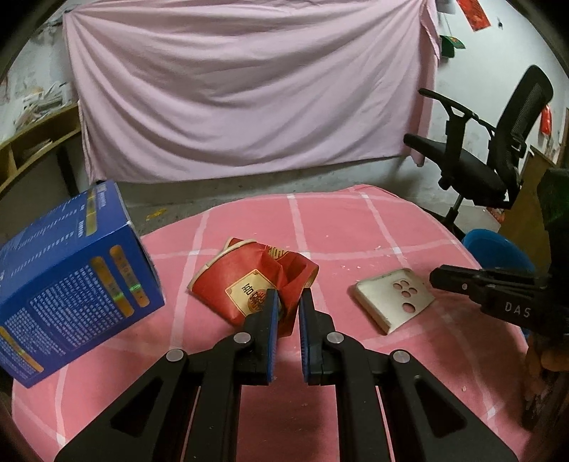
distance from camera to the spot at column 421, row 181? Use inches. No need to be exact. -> About 46 in
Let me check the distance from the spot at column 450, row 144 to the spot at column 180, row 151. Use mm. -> About 1034 mm
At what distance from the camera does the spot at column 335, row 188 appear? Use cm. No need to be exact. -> About 116 cm
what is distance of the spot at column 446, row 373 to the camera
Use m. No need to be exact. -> About 0.10 m
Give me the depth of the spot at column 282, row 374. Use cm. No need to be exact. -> About 11 cm
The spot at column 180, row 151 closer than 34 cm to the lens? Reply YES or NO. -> NO
